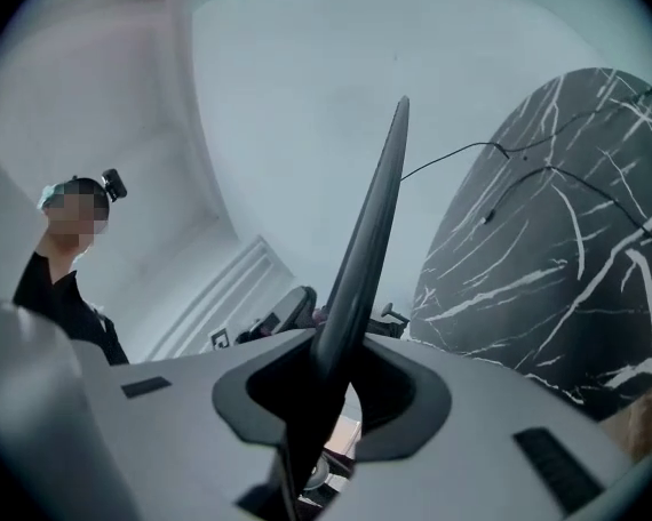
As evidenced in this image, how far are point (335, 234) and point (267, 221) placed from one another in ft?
2.289

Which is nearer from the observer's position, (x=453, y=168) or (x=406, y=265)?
(x=453, y=168)

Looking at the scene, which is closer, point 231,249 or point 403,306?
point 403,306

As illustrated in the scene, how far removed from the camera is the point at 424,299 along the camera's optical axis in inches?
21.22

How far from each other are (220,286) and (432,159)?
1897 mm

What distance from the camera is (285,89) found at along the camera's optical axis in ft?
2.014

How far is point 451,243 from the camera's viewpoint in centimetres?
50.9

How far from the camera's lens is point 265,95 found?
2.193 ft

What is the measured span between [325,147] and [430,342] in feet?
3.008

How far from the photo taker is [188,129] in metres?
1.270

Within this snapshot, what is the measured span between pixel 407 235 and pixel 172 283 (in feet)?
8.390

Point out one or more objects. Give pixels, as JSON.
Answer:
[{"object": "keyboard", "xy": [370, 243]}, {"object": "table", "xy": [558, 243]}, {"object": "person", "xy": [60, 288]}, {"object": "cable", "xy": [455, 152]}]

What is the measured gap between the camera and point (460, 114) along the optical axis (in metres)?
0.402

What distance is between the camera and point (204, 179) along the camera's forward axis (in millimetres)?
1767

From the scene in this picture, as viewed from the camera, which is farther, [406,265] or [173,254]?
[173,254]

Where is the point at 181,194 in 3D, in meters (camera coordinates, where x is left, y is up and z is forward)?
(1.909, 0.828, 1.809)

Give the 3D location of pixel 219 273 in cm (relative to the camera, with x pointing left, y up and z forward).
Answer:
(100.2, -13.3, 149.2)

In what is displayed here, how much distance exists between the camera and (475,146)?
1.478 feet
